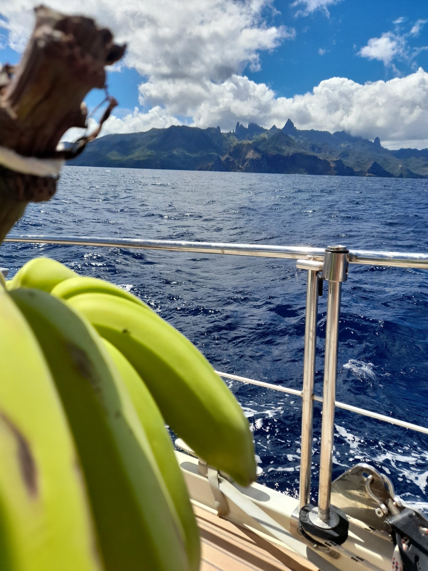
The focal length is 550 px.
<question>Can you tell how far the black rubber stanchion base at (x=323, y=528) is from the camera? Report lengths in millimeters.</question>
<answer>1119 mm</answer>
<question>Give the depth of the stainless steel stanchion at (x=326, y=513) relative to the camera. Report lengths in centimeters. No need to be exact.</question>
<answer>114 cm</answer>
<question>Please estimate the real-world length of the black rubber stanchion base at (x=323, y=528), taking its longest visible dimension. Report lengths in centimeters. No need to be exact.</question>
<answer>10 cm</answer>
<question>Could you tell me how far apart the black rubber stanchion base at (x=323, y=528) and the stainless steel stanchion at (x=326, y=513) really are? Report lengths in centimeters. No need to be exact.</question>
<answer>3 cm</answer>
